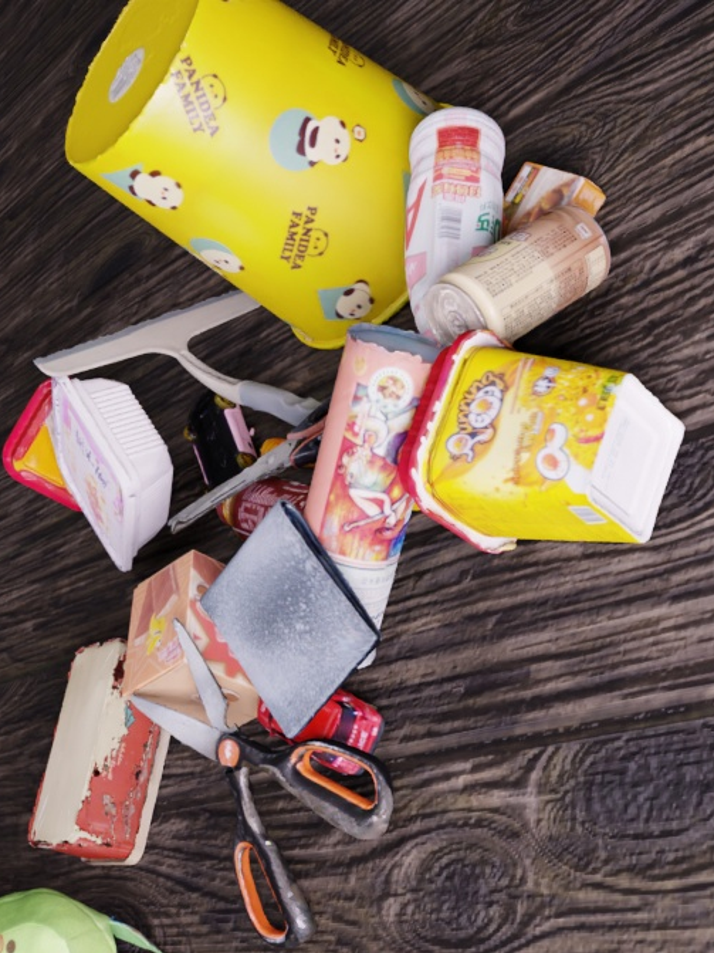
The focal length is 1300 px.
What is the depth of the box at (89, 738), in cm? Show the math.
Edges: (119, 638), (66, 854)
Actual span across the view ≈ 17.8 cm
Span in the image = √((119 - 66)² + (854 - 638)²) = 222 px
Depth = focal length × actual span / span in the image = 1300 × 17.8 / 222 = 104.2 cm
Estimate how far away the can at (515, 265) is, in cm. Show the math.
Edges: (434, 336), (602, 231)
Actual span across the view ≈ 12.5 cm
Span in the image = √((602 - 434)² + (336 - 231)²) = 198 px
Depth = focal length × actual span / span in the image = 1300 × 12.5 / 198 = 82.1 cm
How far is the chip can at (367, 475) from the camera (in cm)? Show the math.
Edges: (430, 340), (369, 615)
Actual span across the view ≈ 18.1 cm
Span in the image = √((430 - 369)² + (615 - 340)²) = 282 px
Depth = focal length × actual span / span in the image = 1300 × 18.1 / 282 = 83.4 cm
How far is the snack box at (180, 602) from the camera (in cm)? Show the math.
Edges: (196, 550), (196, 719)
Actual span across the view ≈ 12.4 cm
Span in the image = 719 - 550 = 169 px
Depth = focal length × actual span / span in the image = 1300 × 12.4 / 169 = 95.4 cm
